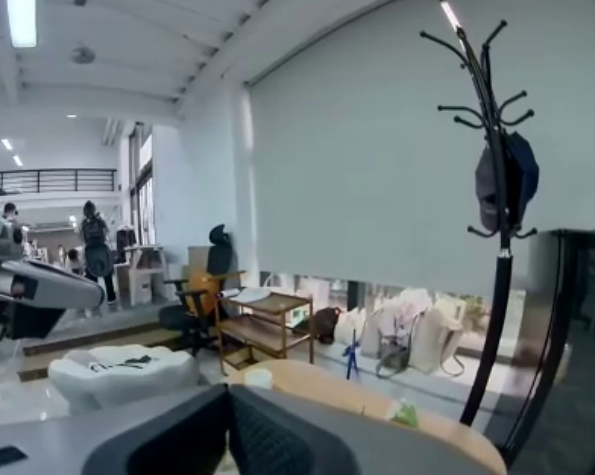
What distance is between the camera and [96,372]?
0.732 meters

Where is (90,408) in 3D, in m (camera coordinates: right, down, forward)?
(-1.025, 0.884, 0.654)

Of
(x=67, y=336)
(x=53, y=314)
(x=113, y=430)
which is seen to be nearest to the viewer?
(x=113, y=430)

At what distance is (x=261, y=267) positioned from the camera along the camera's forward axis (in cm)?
210.2

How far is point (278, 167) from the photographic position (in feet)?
6.432

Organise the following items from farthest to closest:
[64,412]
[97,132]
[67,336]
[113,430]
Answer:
[97,132], [67,336], [64,412], [113,430]

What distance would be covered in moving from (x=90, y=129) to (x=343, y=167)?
6.700 metres

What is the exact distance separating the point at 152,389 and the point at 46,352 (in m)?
1.633

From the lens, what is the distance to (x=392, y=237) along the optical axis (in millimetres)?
1394

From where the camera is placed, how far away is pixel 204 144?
92.39 inches

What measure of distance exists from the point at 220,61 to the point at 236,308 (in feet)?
8.034

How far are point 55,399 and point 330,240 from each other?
236.4cm

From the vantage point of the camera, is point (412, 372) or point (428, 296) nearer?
point (412, 372)

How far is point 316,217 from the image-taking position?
1734 millimetres

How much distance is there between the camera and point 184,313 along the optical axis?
1712mm

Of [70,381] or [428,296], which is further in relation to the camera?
[428,296]

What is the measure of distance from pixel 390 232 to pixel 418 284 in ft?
1.092

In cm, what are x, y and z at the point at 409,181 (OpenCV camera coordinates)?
(64.3, -32.6, 133.2)

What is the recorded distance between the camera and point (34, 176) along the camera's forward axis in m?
3.383

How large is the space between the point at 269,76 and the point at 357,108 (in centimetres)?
102.7

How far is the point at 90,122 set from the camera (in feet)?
13.983

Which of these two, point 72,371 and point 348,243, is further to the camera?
point 348,243

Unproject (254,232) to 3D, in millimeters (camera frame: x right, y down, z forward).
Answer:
(-399, -47, 2139)
